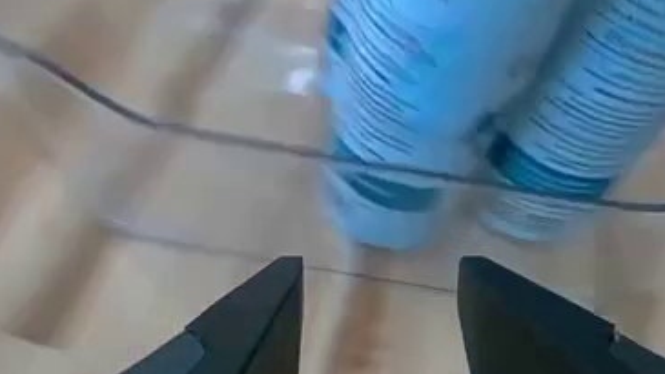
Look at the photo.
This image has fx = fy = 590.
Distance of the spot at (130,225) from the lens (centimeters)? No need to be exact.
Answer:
24 cm
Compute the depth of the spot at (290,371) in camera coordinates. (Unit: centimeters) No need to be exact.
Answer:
9 cm
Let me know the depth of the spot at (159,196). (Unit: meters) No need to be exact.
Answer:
0.25 m
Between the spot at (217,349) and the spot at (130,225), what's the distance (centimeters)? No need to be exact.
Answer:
18 cm
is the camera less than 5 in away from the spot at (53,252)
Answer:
Nope
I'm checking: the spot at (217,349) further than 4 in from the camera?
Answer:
Nope
